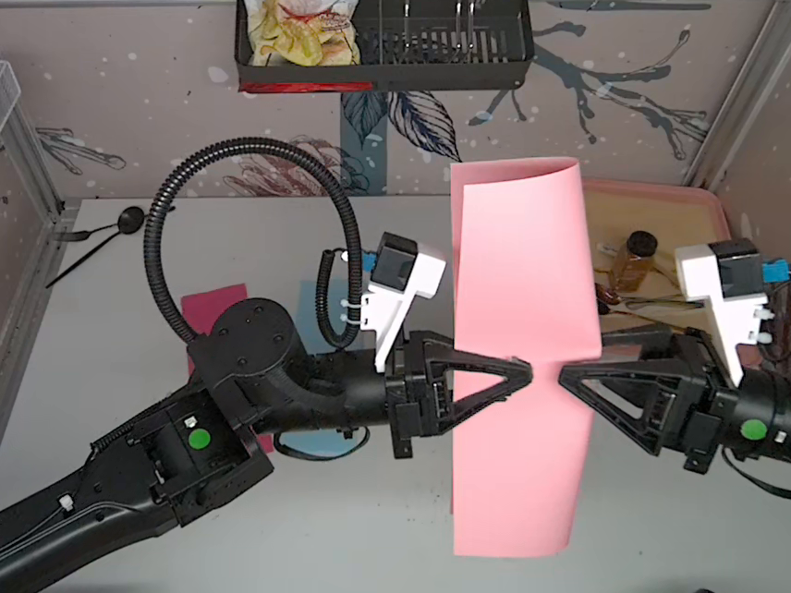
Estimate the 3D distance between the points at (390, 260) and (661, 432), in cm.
21.2
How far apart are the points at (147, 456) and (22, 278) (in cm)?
83.4
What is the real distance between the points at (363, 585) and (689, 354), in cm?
52.6
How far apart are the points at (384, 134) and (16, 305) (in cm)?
70.6
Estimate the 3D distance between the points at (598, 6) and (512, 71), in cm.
20.7
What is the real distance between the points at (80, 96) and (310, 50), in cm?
47.0
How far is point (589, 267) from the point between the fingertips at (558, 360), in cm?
7.9
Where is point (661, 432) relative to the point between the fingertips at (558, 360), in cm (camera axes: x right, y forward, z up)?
5.2, -4.9, -4.0
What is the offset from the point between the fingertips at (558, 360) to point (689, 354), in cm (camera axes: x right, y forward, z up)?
7.8, -3.5, 1.0
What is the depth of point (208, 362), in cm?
43.2
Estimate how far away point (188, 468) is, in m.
0.46
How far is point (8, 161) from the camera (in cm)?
114.9
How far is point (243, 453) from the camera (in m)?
0.48
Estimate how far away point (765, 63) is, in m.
1.03
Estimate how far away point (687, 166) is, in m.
1.24
